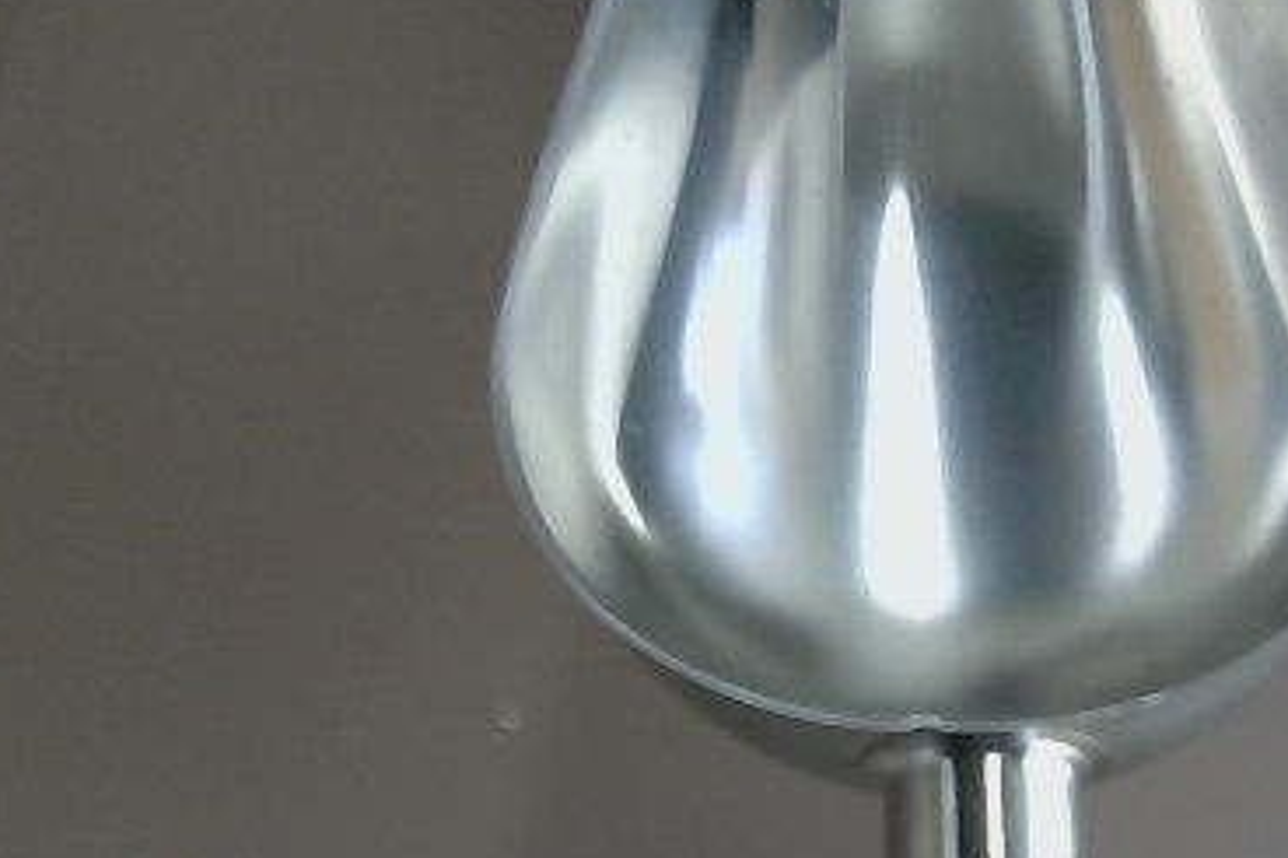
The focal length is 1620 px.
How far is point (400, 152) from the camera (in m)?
0.364
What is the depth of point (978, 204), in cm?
13.4
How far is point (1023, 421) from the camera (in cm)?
12.8
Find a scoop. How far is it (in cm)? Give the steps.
Position in the image: (971, 358)
Edges: (504, 450), (1247, 679)
Span in the image = √((1247 - 504)² + (679 - 450)²) = 777 px
True span ≈ 6.1 cm
Depth = focal length × true span / span in the image = 1620 × 6.1 / 777 = 12.7 cm
